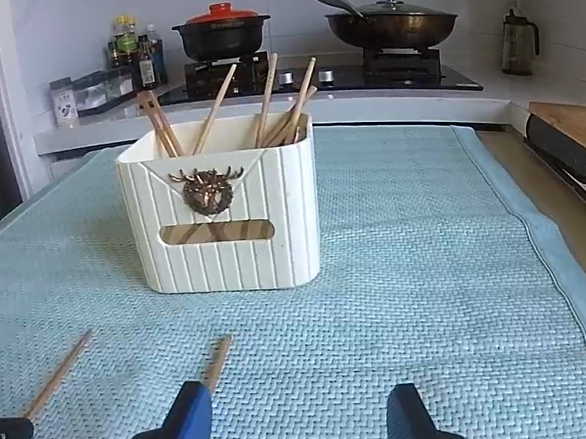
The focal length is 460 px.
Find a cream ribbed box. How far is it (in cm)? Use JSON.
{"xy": [273, 191], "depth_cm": 34.7}
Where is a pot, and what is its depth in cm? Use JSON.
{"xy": [388, 24], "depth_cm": 88.1}
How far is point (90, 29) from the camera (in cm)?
108.9
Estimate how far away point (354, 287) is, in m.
0.38
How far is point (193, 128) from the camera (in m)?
0.44
